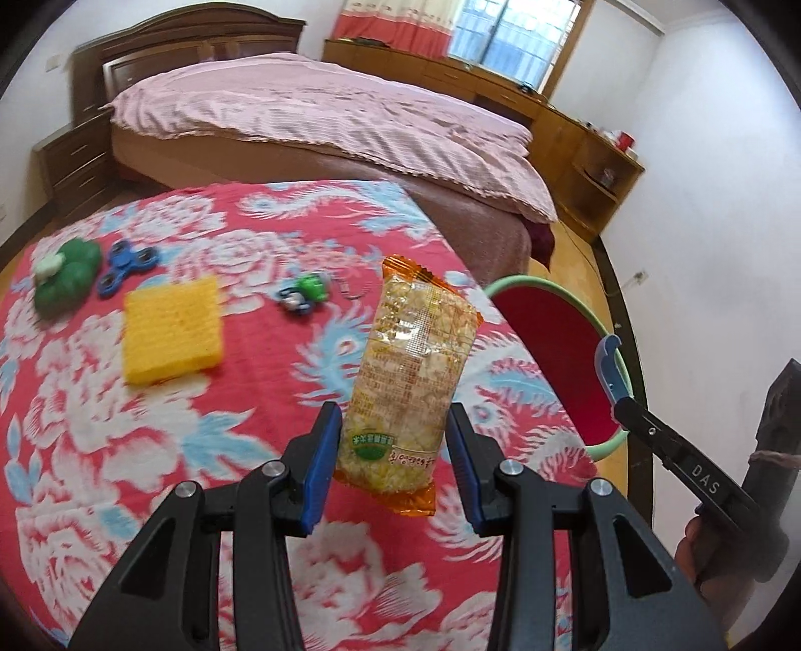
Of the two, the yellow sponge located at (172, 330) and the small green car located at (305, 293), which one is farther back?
The small green car
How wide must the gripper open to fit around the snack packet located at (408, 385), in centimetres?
3.8 centimetres
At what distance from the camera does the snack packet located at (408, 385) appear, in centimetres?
11.4 centimetres
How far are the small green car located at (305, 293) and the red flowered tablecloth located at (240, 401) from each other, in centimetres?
9.1 centimetres
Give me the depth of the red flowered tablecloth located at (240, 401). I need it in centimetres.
17.1 centimetres
